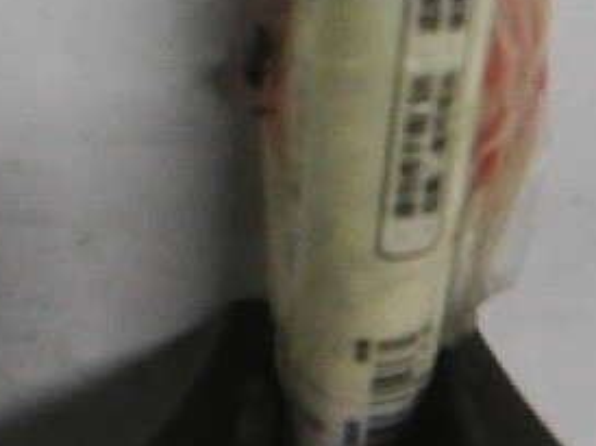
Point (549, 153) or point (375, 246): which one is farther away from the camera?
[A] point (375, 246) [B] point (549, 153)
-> [B]
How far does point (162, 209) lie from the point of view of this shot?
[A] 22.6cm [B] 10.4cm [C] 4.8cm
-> [B]
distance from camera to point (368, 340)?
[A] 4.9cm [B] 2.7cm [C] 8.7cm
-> [C]
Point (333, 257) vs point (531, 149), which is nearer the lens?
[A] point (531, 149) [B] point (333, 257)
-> [B]
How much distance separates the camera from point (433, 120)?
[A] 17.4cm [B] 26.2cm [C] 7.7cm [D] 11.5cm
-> [C]
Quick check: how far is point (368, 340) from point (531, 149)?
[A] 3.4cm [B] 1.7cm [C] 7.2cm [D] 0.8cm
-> [A]
